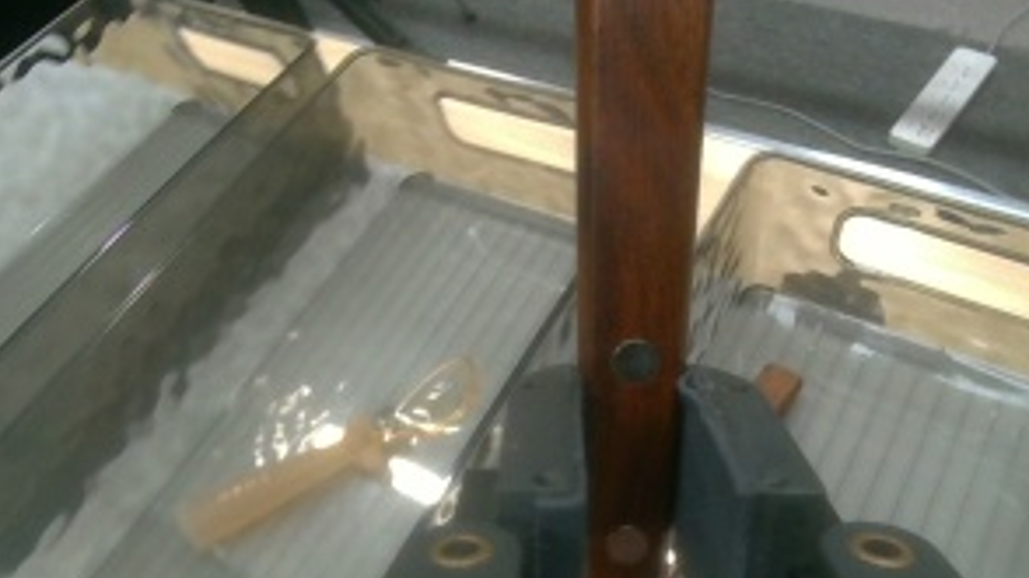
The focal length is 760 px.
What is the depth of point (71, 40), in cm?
39.5
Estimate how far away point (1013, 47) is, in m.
1.33
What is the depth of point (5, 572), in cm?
26.9
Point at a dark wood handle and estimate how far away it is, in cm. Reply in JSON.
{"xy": [642, 22], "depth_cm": 7.4}
